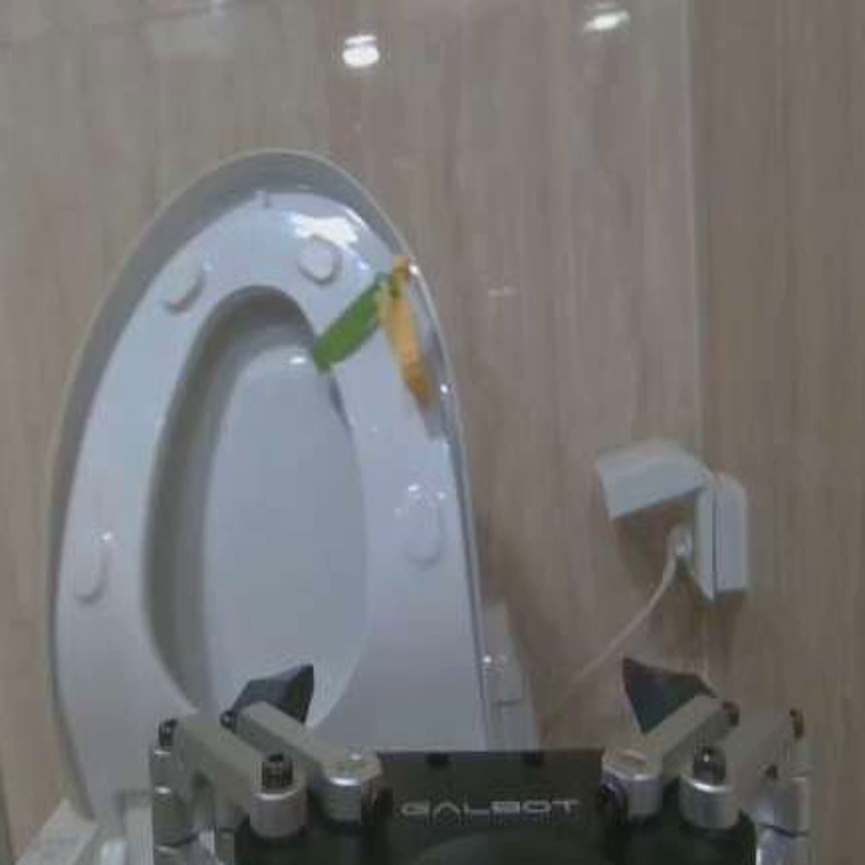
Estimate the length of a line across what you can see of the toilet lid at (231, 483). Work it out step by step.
True size ≈ 37.4 cm
Endpoints: (52, 503), (460, 458)
Size in the image = √((460 − 52)² + (503 − 458)²) = 410 px
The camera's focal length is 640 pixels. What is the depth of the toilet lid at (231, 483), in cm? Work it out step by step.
Distance from the camera = focal length × true size ÷ size in the image = 640 × 37.4 ÷ 410 = 58.4 cm
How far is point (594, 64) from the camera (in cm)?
82.3
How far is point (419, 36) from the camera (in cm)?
83.5
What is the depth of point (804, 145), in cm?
60.2
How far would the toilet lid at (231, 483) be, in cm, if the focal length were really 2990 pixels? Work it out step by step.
Distance from the camera = focal length × true size ÷ size in the image = 2990 × 37.4 ÷ 410 = 272.7 cm
